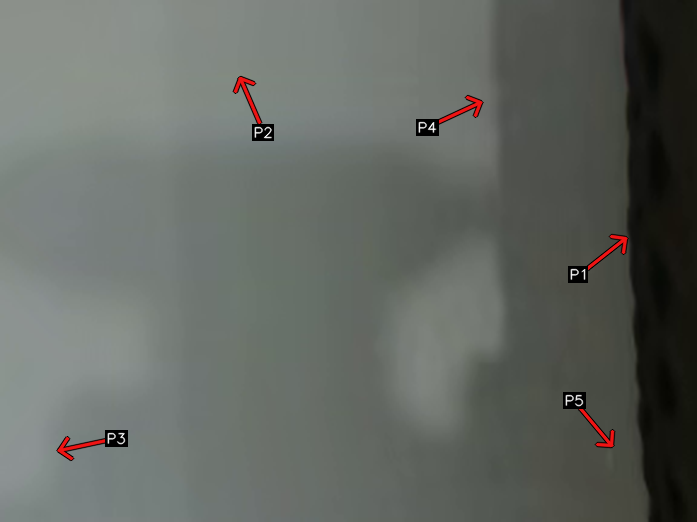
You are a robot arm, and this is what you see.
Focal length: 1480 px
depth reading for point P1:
29.0 cm
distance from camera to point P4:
29.1 cm
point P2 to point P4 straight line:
4.6 cm
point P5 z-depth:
28.8 cm
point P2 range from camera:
28.8 cm
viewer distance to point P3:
28.1 cm
